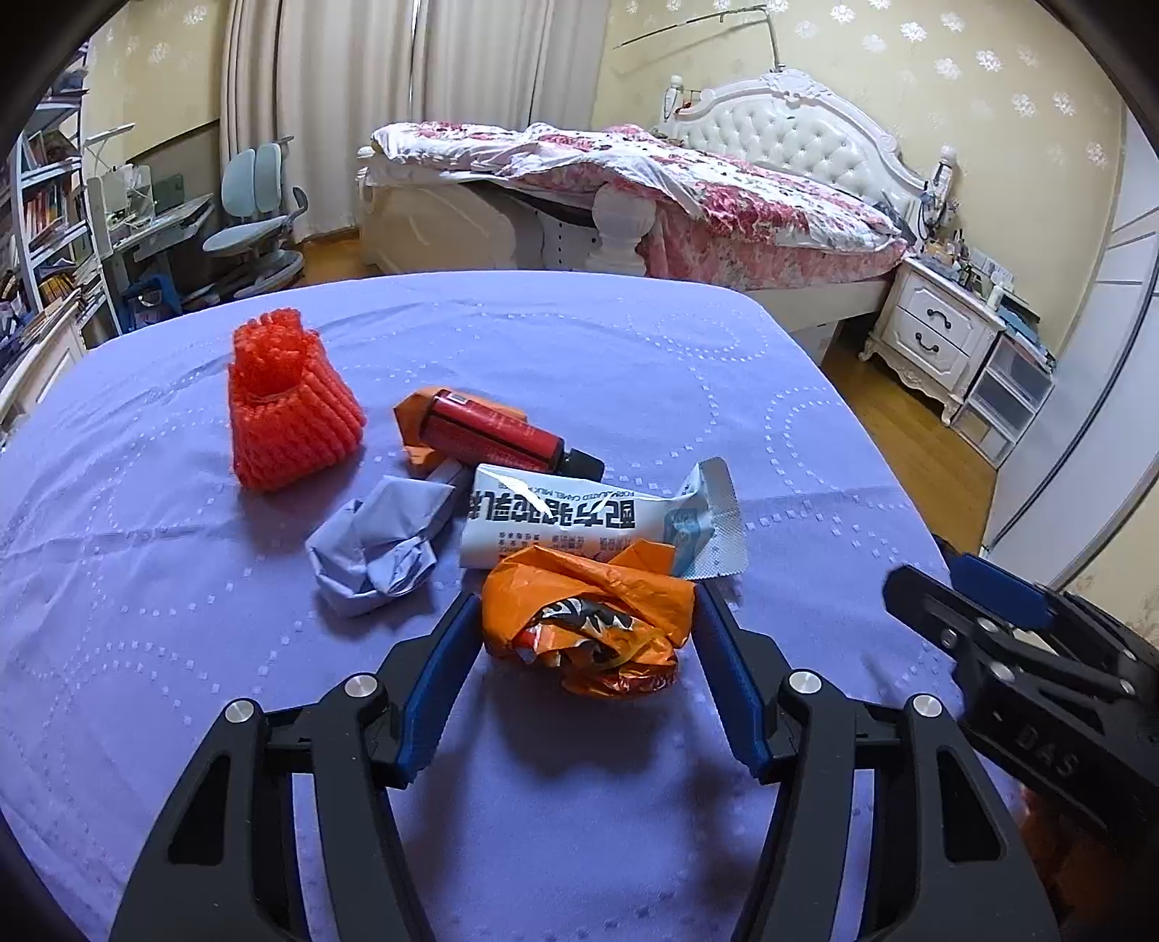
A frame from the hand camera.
Q1. Which of the orange wrapper near (613, 622) or the red bottle near (461, 427) would a ball rolled straight from the camera at constant speed hit first, if aimed at each in turn?
A1. the orange wrapper

Q2. Suppose a lens blur is added that grows stronger with distance from the camera. Which of the orange wrapper near (613, 622) or the red bottle near (461, 427) would be more blurred?
A2. the red bottle

